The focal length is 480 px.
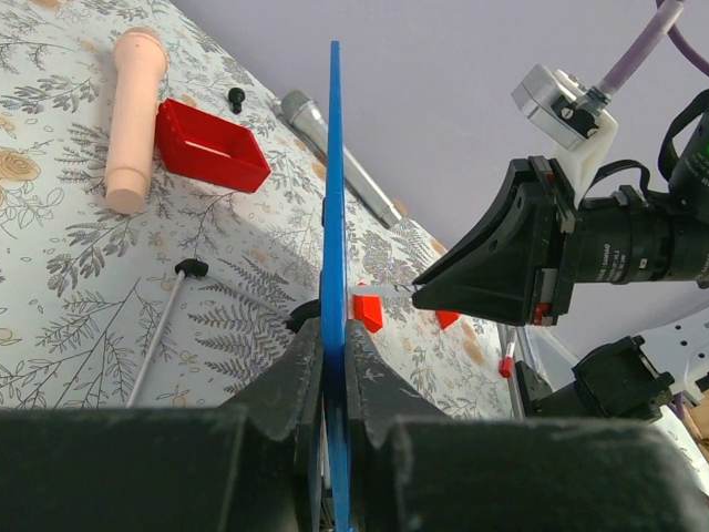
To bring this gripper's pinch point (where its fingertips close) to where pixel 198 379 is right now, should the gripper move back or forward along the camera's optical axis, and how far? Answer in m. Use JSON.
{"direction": "forward", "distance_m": 0.146}

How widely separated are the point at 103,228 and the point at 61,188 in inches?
1.52

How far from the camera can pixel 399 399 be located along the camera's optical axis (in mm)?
84

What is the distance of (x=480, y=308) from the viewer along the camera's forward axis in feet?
1.12

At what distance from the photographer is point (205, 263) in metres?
0.36

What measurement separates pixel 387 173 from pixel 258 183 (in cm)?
34.6

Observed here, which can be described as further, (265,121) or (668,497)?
(265,121)

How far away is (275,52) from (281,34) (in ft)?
0.09

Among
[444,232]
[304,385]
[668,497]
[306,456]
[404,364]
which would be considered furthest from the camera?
[444,232]

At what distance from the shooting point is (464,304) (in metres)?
0.34

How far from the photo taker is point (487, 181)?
0.77 metres

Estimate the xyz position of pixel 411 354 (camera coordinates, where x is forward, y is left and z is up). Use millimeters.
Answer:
(497, -59, -92)

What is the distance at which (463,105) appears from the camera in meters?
0.72

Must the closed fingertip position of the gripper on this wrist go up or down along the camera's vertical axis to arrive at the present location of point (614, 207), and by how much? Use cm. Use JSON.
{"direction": "up", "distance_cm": 5.6}

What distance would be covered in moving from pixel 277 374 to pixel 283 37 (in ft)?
2.31

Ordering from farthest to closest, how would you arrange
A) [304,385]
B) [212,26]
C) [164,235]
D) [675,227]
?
1. [212,26]
2. [164,235]
3. [675,227]
4. [304,385]

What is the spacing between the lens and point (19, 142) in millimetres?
317

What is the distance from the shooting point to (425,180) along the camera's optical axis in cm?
77.8

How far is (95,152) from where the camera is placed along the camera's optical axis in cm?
36.4

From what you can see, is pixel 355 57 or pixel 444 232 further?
pixel 444 232

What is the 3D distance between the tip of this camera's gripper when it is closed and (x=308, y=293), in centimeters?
29.5

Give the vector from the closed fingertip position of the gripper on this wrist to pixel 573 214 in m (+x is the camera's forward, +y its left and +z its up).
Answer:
(0.124, -0.131, 0.050)

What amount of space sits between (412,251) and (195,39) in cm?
41.9

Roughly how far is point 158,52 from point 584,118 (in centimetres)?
38.2

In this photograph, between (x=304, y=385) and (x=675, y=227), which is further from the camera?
(x=675, y=227)

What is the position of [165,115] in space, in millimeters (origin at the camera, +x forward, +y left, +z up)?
(414, 166, 132)

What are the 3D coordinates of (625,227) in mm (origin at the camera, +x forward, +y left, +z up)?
(293, -165, 23)
